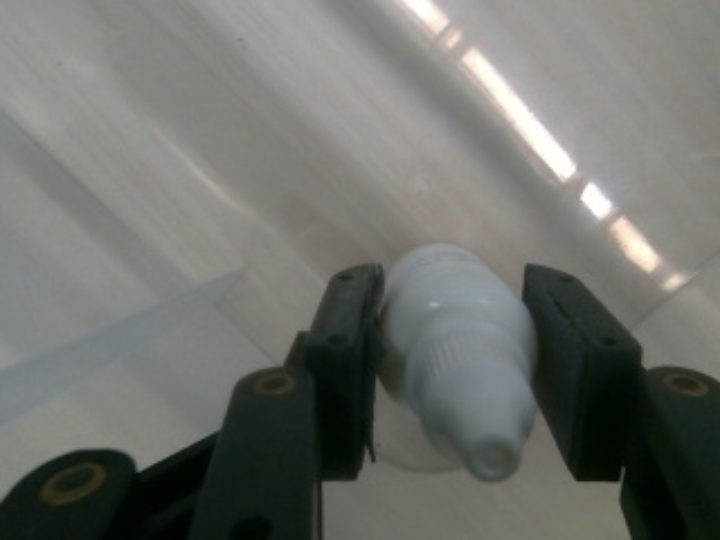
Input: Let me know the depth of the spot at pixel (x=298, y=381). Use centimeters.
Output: 7.2 cm
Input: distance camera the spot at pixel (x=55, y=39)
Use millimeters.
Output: 142 mm
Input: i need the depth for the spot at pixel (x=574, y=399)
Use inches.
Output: 2.9 in
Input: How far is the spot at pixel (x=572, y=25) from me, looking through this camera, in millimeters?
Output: 126 mm
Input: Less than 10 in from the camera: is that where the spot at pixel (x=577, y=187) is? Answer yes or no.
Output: Yes
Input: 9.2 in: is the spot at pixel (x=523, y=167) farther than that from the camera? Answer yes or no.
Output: No
